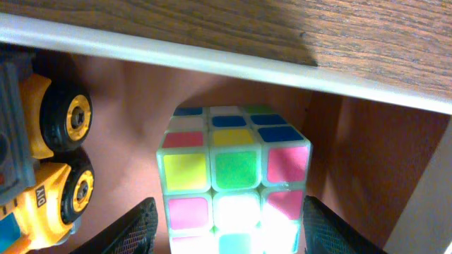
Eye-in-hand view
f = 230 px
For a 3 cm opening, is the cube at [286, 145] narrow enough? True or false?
true
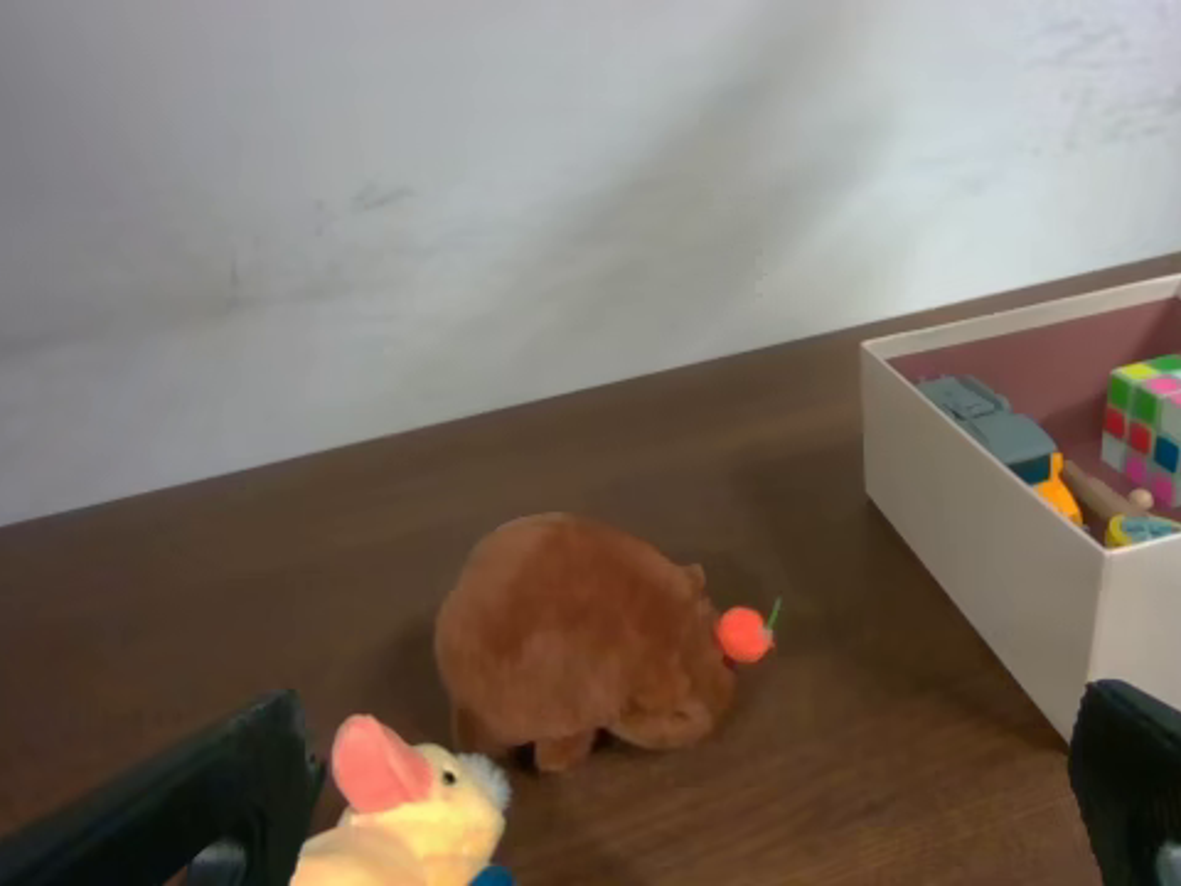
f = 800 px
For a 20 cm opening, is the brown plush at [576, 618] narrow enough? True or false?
true
